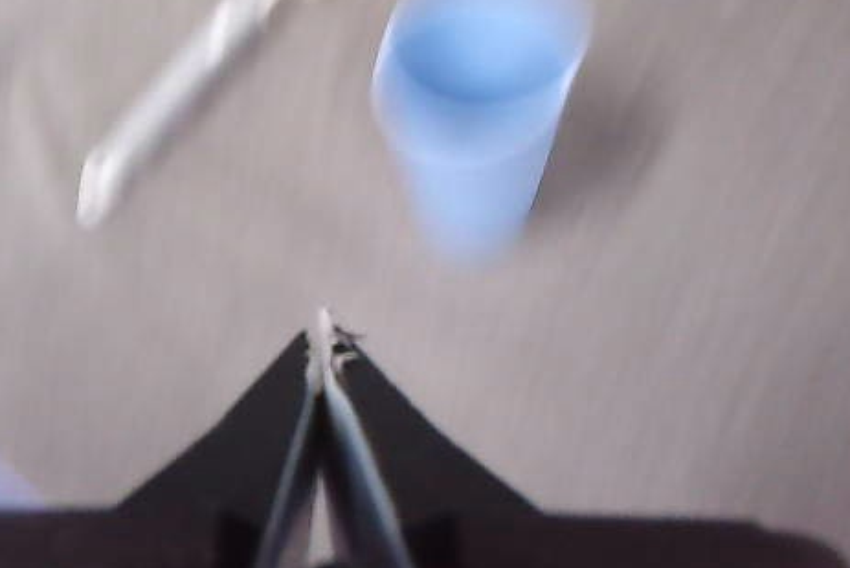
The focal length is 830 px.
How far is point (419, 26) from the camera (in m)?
0.362
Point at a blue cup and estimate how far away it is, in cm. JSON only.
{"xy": [485, 39], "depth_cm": 36.9}
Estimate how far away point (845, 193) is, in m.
0.400
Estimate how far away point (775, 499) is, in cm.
33.5
